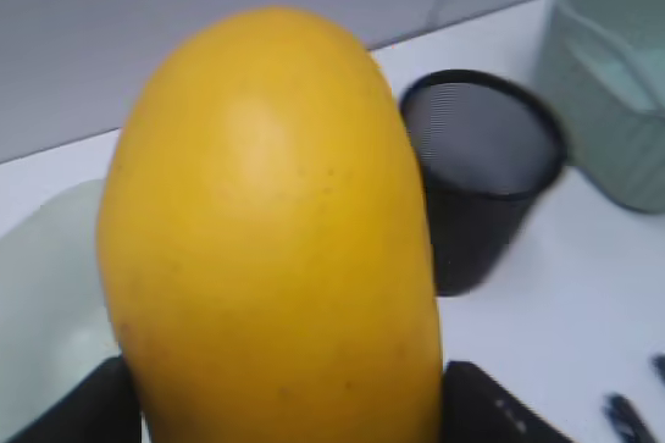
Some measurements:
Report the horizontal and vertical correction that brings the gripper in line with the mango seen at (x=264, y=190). left by 0 cm and up by 5 cm
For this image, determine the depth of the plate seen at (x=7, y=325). 28 cm
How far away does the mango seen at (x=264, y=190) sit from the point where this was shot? 8 cm
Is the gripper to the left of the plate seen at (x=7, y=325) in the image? nope
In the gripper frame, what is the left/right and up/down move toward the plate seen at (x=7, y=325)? left by 13 cm and down by 6 cm
